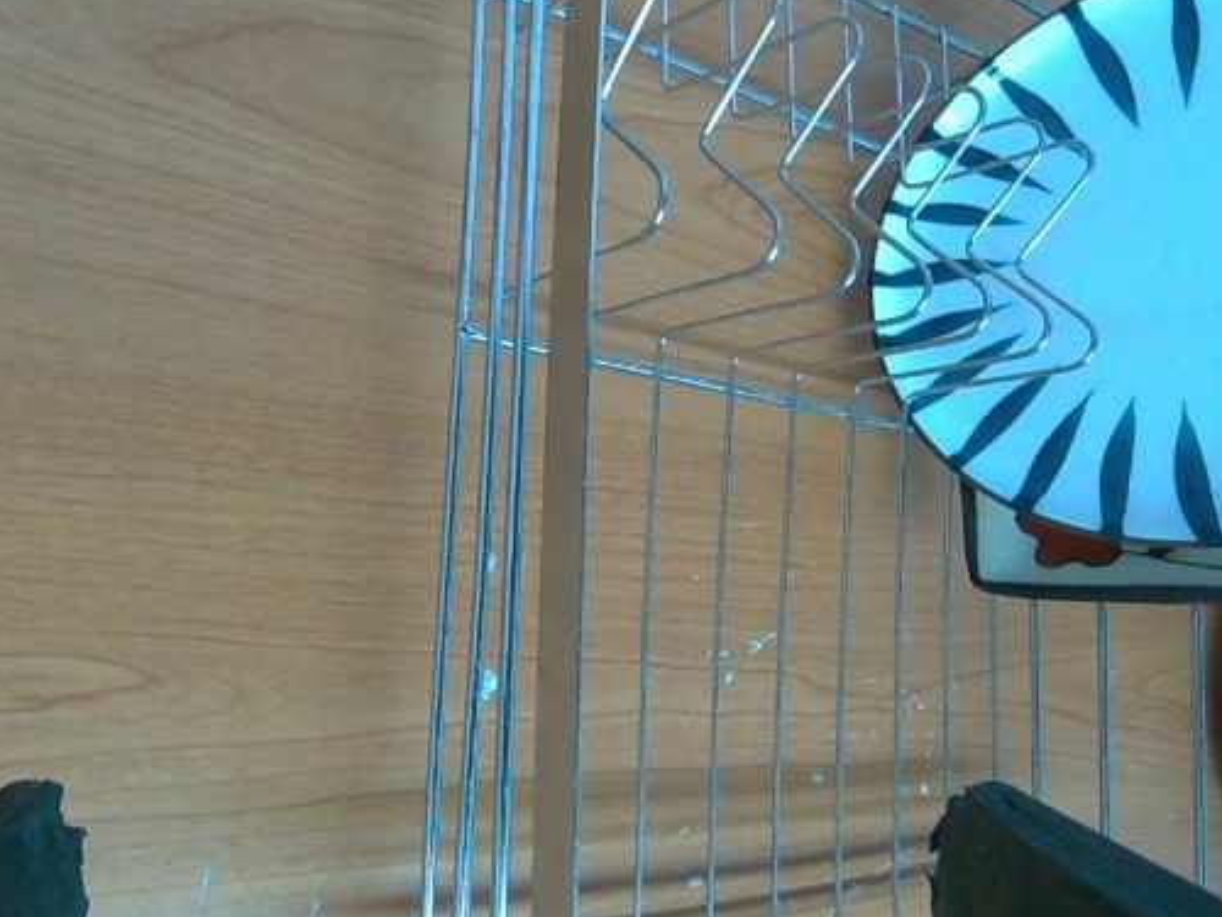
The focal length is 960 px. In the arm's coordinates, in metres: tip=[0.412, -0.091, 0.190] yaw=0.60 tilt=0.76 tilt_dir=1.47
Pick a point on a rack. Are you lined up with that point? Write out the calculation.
Rack: pixel (675, 837)
Going straight down, the gripper lands at: (152, 707)
Gap right in the image ~ 0.173 m
Gap up in the image ~ -0.053 m
Image right, in the arm's axes = (cos(yaw), sin(yaw)) = (cos(0.60), sin(0.60)) = (0.825, 0.565)
Image up, in the arm's axes = (-sin(yaw), cos(yaw)) = (-0.565, 0.825)
Move = gap right * image right + gap up * image up = 0.173 * (0.825, 0.565) + (-0.053) * (-0.565, 0.825) = (0.173, 0.054) m
Target = tip + move = (0.412, -0.091) + (0.173, 0.054) = (0.585, -0.037) m
Distance to move = sqrt(0.173**2 + 0.054**2) = 0.181 m
Lined up (within 0.02 m)? 0.181 >= 0.02, so no
